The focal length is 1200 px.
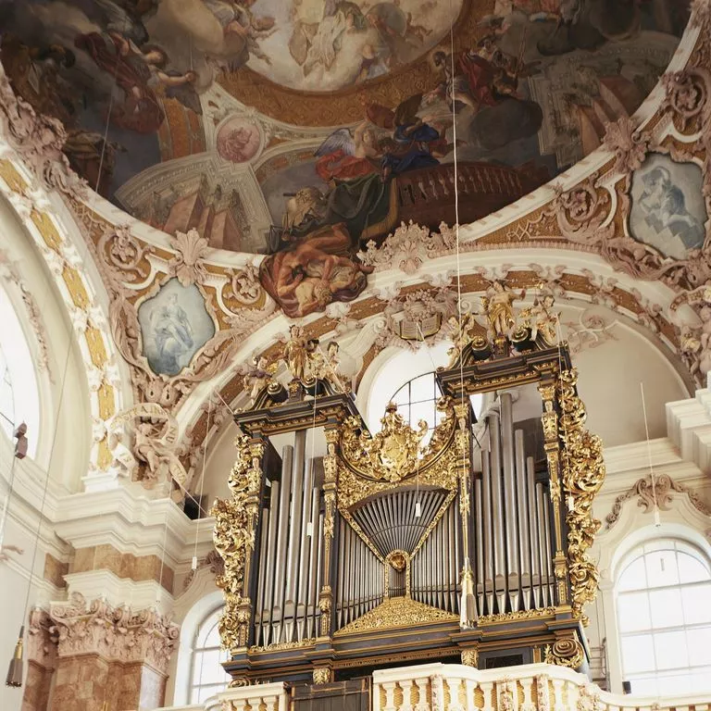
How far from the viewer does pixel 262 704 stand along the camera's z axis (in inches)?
500

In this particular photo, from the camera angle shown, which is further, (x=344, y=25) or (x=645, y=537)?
(x=344, y=25)

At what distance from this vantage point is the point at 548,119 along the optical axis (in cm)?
1764

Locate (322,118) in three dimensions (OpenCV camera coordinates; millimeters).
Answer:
(-508, -3671, 18625)

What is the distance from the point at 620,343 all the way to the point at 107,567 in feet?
25.4

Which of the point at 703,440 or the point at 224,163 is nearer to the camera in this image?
the point at 703,440

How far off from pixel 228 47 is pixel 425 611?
9442 mm

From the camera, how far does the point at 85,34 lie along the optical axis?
17.3 meters

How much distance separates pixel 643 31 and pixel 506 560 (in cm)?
794

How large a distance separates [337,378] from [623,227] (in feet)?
15.6

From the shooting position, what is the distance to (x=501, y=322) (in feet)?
49.4

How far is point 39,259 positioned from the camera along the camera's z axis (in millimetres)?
17625

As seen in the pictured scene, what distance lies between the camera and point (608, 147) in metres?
17.1

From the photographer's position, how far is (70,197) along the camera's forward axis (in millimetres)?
17719

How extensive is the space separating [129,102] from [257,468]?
6.40 meters

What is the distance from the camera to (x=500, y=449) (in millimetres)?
13883

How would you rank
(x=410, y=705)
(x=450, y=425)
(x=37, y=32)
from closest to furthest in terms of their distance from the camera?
(x=410, y=705)
(x=450, y=425)
(x=37, y=32)

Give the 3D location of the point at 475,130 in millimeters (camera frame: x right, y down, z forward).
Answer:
(1801, -3386, 18094)

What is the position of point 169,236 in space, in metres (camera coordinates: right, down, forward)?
(-2.85, -1.83, 18.52)

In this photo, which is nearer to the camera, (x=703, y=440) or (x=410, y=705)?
(x=410, y=705)

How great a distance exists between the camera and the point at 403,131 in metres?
18.4

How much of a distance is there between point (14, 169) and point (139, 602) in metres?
6.26

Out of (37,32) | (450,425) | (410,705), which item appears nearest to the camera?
(410,705)
